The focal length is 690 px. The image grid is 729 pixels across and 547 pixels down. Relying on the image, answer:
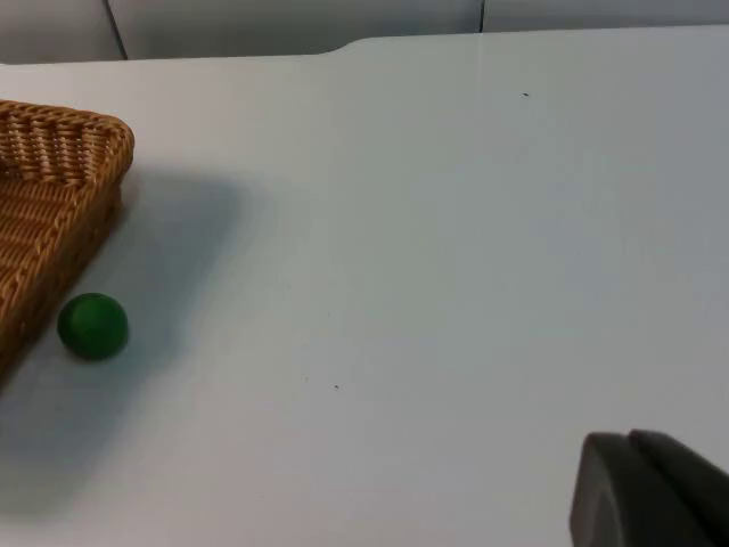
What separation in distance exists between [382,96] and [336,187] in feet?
0.466

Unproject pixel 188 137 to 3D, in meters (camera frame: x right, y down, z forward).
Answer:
(-0.164, -0.147, 0.656)

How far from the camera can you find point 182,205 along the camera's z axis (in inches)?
23.26

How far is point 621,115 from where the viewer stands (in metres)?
0.645

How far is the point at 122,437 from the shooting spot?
44.5 cm

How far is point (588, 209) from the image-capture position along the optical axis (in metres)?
0.565

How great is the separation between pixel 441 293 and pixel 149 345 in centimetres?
21.2

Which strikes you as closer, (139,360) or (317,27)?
(139,360)

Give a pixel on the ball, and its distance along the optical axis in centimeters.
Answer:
(92,326), 46.0 centimeters

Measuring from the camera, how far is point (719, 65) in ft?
2.272

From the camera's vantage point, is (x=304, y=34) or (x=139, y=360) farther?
(x=304, y=34)

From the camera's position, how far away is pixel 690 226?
54.6 centimetres

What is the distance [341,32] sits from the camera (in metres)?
0.798

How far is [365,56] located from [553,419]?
0.460 m

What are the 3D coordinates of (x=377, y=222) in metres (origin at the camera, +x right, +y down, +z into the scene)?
(0.012, -0.058, 0.566)

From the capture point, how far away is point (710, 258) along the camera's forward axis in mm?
523

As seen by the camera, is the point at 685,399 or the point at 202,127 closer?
the point at 685,399

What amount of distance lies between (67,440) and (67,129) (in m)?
0.252
